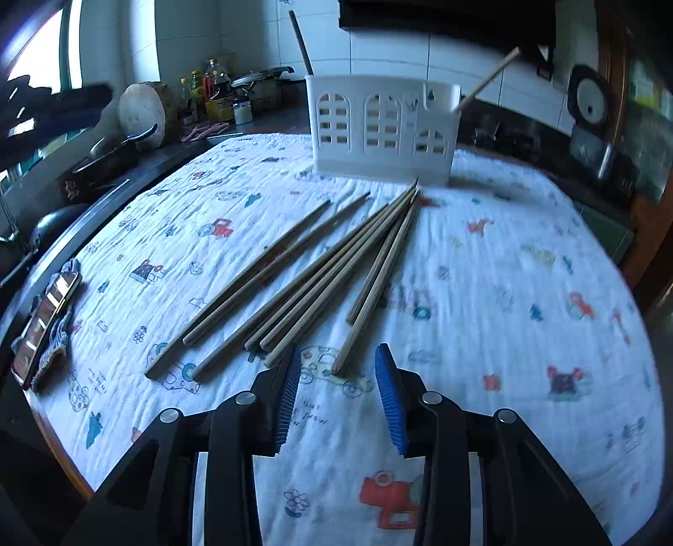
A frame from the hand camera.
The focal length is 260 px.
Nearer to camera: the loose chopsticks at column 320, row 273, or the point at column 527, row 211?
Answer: loose chopsticks at column 320, row 273
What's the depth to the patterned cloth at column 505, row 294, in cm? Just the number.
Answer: 17.9
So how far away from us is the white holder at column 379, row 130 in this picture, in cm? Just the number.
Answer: 27.2
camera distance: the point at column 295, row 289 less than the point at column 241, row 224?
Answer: yes
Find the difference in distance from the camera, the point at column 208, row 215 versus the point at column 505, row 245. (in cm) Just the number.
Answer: 5.0
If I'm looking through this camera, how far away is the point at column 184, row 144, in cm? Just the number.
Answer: 66.0
